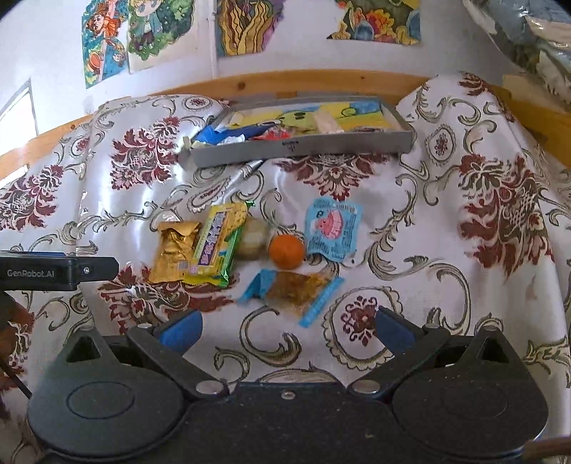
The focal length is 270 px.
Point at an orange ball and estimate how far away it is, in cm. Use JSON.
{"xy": [286, 250], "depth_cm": 27.4}
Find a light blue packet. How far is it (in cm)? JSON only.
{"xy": [332, 223], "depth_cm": 30.5}
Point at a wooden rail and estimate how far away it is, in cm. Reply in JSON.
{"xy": [363, 82], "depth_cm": 50.6}
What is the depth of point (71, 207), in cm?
34.2
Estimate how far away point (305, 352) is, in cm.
18.7
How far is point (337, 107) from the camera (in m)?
0.532
